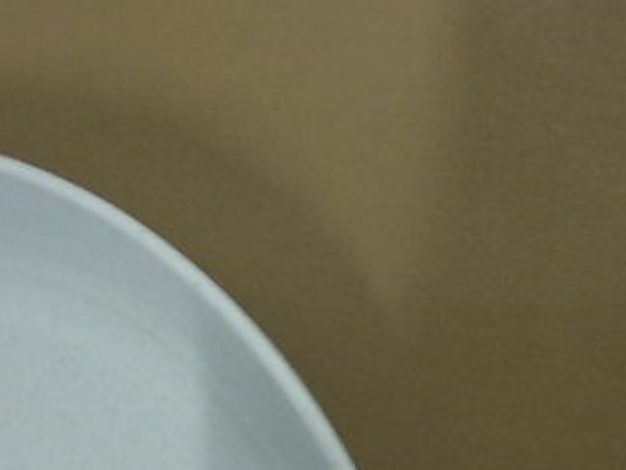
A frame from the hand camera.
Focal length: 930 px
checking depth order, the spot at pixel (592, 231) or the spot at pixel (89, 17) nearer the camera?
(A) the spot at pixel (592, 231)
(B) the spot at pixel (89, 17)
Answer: A
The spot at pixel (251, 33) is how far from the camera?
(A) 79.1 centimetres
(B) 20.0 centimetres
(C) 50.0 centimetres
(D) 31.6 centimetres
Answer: B
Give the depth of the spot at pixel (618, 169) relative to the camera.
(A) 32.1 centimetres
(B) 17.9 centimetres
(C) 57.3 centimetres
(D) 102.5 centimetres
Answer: B
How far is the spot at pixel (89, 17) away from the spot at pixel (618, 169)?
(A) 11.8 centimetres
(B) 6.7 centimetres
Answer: A
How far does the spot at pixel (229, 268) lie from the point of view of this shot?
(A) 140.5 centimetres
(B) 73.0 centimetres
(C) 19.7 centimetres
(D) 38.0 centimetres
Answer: C
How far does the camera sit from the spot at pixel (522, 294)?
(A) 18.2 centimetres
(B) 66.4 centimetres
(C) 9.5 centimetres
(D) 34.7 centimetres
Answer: A
